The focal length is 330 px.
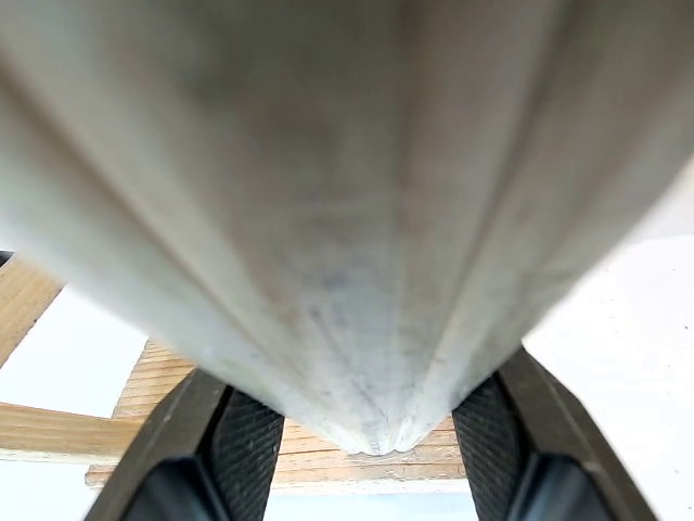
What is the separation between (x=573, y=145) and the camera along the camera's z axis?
0.130 feet

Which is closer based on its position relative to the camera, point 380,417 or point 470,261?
point 470,261

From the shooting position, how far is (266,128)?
3.6cm

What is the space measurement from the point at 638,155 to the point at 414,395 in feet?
0.180

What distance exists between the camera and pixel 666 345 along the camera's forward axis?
0.188 meters

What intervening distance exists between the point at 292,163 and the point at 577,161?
0.115ft

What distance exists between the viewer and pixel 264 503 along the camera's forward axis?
76mm

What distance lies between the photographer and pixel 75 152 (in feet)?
0.125

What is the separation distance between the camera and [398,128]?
0.118ft

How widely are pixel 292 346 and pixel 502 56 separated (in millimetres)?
51

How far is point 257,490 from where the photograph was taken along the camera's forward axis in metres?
0.072

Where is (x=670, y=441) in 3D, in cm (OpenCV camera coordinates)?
(15.5, 7.9, 15.9)

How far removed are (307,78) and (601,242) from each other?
0.049m

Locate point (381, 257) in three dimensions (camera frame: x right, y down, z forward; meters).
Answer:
(0.003, -0.003, 0.046)

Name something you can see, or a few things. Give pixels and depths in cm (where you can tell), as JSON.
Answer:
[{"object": "seat board", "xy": [294, 461]}, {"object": "clamped leg", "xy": [369, 217], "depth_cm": 4.2}]

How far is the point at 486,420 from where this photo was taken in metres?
0.067

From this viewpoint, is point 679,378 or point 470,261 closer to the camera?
point 470,261

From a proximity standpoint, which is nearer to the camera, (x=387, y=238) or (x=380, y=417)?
(x=387, y=238)
